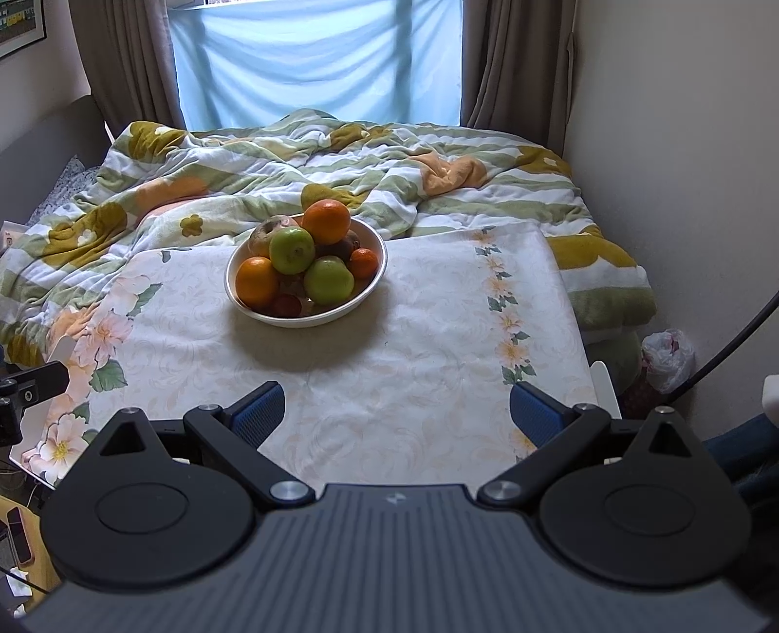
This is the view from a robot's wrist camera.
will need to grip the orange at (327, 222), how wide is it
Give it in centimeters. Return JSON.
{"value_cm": 4.9}
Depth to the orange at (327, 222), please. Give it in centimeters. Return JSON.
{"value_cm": 38.4}
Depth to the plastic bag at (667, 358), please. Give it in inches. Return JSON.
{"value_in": 25.2}
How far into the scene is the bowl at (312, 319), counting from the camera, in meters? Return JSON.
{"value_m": 0.352}
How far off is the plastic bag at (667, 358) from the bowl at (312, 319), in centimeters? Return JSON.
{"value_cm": 76.4}
